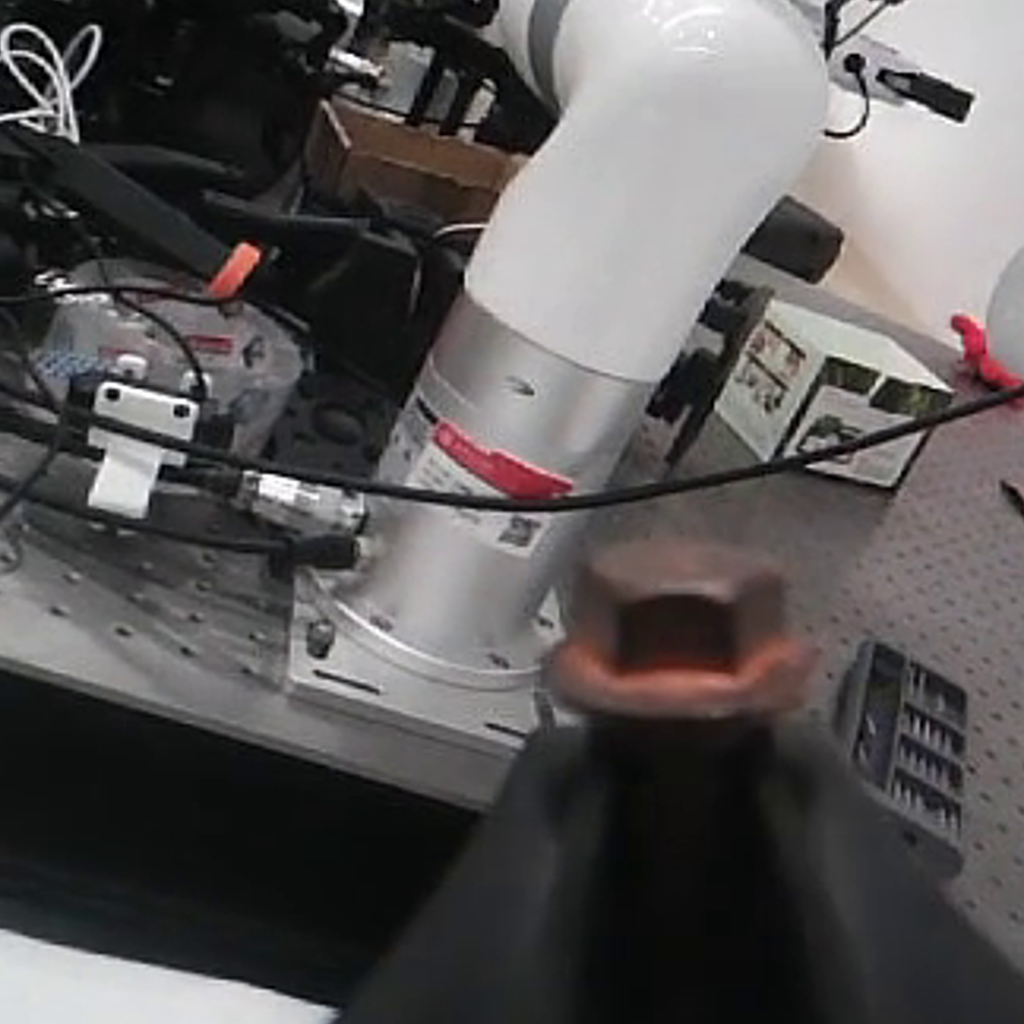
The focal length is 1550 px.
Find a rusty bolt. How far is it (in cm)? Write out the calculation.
Position in the image: (677, 624)
Opposite edges: (570, 630), (788, 630)
Span in the image = 788 - 570 = 218 px
Physical span ~ 1.6 cm
Depth = focal length * physical span / span in the image = 1550 * 1.6 / 218 = 11.4 cm
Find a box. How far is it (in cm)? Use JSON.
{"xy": [820, 384], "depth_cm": 112.9}
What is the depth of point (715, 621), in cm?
10.7
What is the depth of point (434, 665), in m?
0.655
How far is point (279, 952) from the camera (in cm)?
59.4
